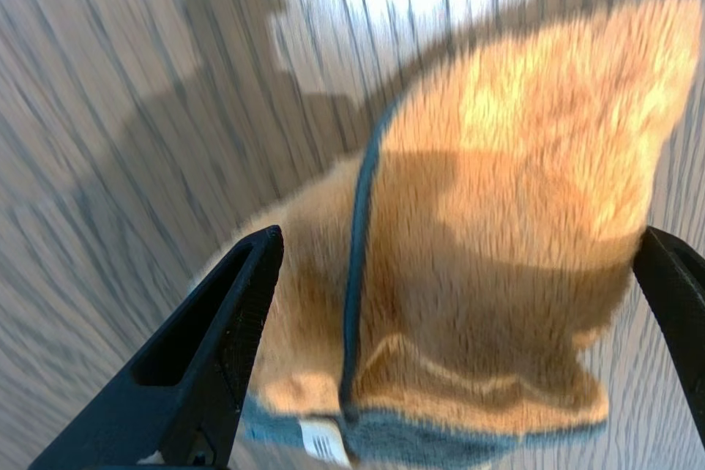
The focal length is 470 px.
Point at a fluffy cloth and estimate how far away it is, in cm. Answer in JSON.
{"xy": [526, 133], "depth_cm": 11.7}
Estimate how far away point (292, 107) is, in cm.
12.9
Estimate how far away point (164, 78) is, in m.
0.119
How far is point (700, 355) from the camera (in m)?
0.092
